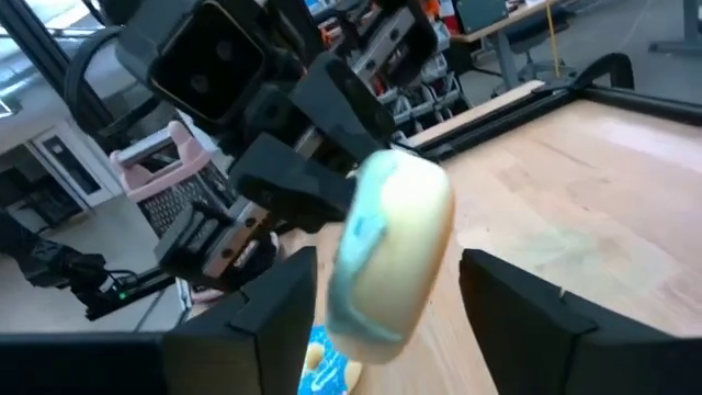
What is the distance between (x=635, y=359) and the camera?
0.048 m

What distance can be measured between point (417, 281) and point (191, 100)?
0.406ft

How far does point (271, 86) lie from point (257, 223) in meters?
0.068

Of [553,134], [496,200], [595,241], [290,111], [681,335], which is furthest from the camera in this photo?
[553,134]

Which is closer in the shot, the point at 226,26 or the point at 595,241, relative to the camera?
the point at 226,26

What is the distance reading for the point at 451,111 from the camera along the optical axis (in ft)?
6.946

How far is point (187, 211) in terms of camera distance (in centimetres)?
16.6

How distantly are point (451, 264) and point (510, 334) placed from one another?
1.054 ft

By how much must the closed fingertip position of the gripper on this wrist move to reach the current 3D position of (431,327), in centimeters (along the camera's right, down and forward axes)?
(6.2, 9.9, 22.2)

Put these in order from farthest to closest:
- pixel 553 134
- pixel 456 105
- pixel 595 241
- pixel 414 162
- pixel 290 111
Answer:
pixel 456 105 → pixel 553 134 → pixel 595 241 → pixel 290 111 → pixel 414 162

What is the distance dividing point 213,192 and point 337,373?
31.2cm

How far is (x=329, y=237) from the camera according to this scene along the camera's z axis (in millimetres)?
562

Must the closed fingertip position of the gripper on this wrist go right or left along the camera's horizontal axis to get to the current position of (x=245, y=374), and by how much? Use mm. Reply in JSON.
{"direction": "left", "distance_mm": 27}

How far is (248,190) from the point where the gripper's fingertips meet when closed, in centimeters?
7.4

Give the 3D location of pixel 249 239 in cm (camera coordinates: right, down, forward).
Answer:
(-5.4, 2.0, 18.7)

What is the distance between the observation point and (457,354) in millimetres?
296

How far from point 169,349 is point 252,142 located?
13.7 centimetres

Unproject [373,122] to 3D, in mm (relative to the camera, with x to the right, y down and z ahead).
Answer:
(9, -37, 169)

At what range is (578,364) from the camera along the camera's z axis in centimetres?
5.8

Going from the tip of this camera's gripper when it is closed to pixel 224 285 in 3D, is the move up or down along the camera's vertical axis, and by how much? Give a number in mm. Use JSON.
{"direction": "down", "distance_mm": 25}

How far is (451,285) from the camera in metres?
0.364

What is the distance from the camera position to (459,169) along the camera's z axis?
55.8 cm

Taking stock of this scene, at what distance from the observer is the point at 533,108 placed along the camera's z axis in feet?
1.930

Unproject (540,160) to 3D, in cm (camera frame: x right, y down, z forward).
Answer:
(25.2, -5.4, 48.0)

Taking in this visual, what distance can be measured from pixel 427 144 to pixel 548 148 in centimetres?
21.3

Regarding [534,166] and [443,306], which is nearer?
[443,306]

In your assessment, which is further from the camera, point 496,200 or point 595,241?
point 496,200
